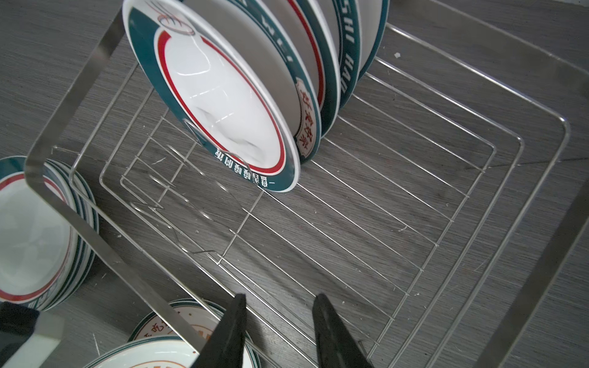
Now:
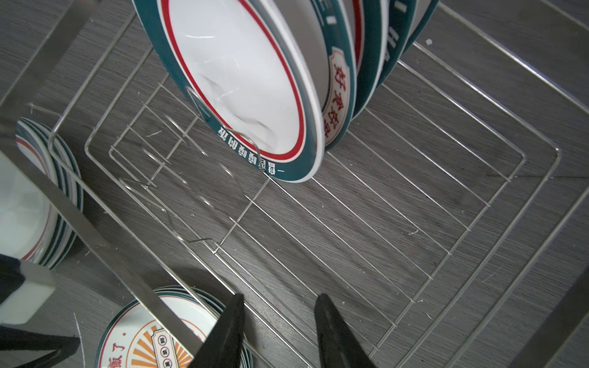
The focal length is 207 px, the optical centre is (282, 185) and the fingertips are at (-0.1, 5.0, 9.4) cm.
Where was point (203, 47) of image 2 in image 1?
[195, 82]
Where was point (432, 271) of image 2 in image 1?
[422, 263]
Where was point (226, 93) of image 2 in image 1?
[219, 120]
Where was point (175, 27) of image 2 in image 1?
[169, 68]
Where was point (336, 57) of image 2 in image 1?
[300, 84]
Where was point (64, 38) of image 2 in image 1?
[82, 89]
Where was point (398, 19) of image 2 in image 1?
[349, 47]
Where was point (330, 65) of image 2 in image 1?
[297, 91]
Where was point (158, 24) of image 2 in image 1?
[155, 66]
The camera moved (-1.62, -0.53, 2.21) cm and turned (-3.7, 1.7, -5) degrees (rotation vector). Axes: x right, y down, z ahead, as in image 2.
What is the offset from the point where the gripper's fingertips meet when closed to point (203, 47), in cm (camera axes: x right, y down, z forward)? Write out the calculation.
Same point in image 1: (195, 82)
Lens distortion: small, but non-square pixels can throw off triangulation
Depth ~ 14.8 cm
Right of the camera ~ -5.6 cm
Down from the camera ~ -9.3 cm
Offset = (right, down, depth) - fingertips = (-5.6, -9.3, 14.8) - (-0.1, 5.0, 9.4) = (-5.5, -14.3, 5.4) cm
Between the fingers? no
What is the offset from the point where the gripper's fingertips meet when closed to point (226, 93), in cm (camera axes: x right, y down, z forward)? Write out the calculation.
Same point in image 1: (219, 120)
Lens distortion: small
Corrected for the turn = (219, 120) rotated by (3.7, -1.7, 5) degrees = (217, 99)
Disparity in x = 217 - 226 = -9 px, too small to triangulate
Depth ~ 17.2 cm
Right of the camera ~ -4.6 cm
Down from the camera ~ -7.2 cm
Offset = (right, down, depth) - fingertips = (-4.6, -7.2, 17.2) - (-0.1, 5.0, 9.4) = (-4.5, -12.2, 7.8) cm
Between the fingers? no
